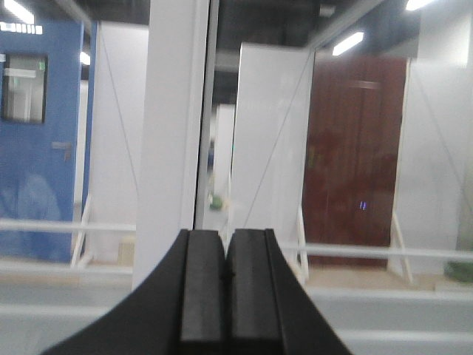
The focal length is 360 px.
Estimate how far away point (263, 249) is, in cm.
9.7
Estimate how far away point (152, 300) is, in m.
0.08
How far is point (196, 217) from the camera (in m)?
0.46
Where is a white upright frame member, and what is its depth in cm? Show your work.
Pixel: (170, 133)
Edges: (142, 142), (198, 146)
Size in the image = √((198 − 142)² + (146 − 142)²) = 56 px
Physical size ≈ 6.8 cm
Depth = focal length × physical size ÷ size in the image = 360 × 6.8 ÷ 56 = 43.7 cm
